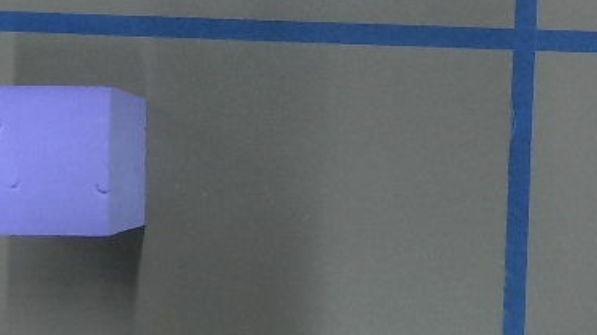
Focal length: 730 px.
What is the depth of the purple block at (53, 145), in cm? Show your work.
True span ≈ 6.0 cm
Opposite edges: (52, 233), (54, 85)
Span in pixels = √((54 - 52)² + (233 - 85)²) = 148 px
Distance = focal length · true span / span in pixels = 730 · 6.0 / 148 = 29.6 cm
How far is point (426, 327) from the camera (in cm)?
34.3
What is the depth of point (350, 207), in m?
0.348
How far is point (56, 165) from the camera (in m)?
0.295
